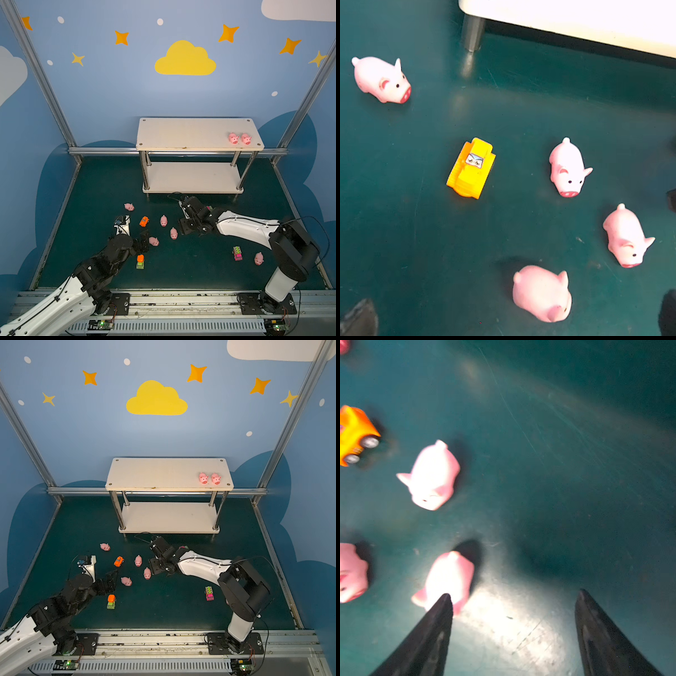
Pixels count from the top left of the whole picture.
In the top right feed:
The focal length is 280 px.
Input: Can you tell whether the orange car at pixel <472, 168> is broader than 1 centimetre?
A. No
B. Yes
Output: B. Yes
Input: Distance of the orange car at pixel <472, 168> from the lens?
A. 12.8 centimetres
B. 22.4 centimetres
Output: B. 22.4 centimetres
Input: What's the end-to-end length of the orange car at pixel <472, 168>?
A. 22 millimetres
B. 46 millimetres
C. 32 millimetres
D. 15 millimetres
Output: B. 46 millimetres
